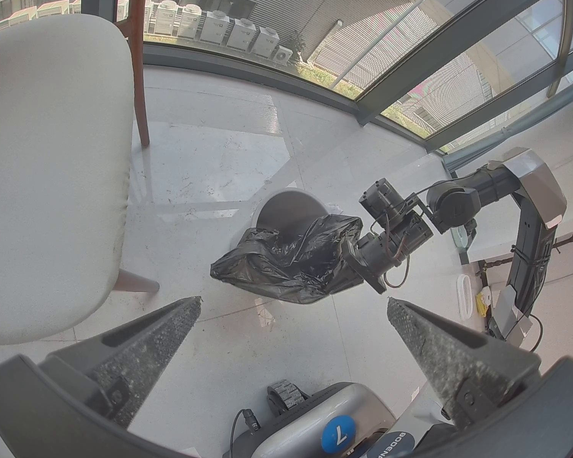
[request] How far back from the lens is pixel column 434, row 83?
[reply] Approx. 106.2 cm
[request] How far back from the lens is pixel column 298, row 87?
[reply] Approx. 87.8 cm
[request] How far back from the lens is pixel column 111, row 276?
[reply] Approx. 10.6 cm
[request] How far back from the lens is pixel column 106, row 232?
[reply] Approx. 10.4 cm
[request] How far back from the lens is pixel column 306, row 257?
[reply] Approx. 41.7 cm
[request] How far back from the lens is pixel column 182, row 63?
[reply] Approx. 57.5 cm
